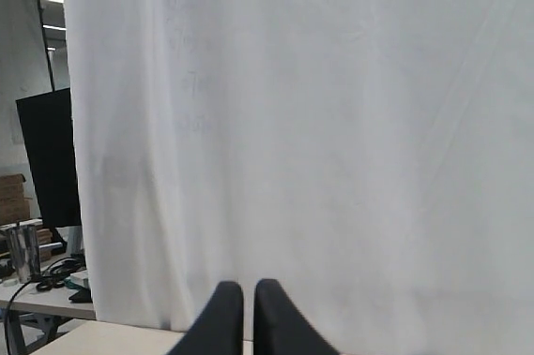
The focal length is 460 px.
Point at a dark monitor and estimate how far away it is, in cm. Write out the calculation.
Pixel: (44, 114)
Endpoints: (42, 94), (55, 226)
Apparent size = sqrt((55 - 42)**2 + (226 - 94)**2) = 133 px
Real size ~ 39.0 cm
Depth = focal length * real size / apparent size = 460 * 39.0 / 133 = 134.9 cm
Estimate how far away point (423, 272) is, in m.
0.692
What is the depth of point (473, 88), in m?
0.614
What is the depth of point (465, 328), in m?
0.682
